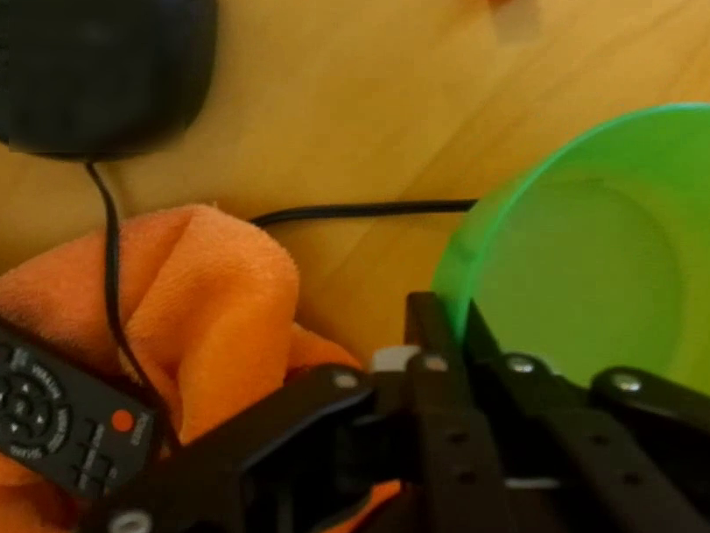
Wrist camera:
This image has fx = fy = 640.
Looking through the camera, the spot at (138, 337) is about 9.4 inches away.
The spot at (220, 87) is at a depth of 9.8 inches.
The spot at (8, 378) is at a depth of 9.2 inches.
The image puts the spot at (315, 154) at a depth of 10.1 inches.
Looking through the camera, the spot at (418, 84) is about 9.7 inches away.
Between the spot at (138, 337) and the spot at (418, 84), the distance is 5.6 inches.
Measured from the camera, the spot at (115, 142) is 8.8 inches away.
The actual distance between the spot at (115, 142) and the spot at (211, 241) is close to 1.9 inches.
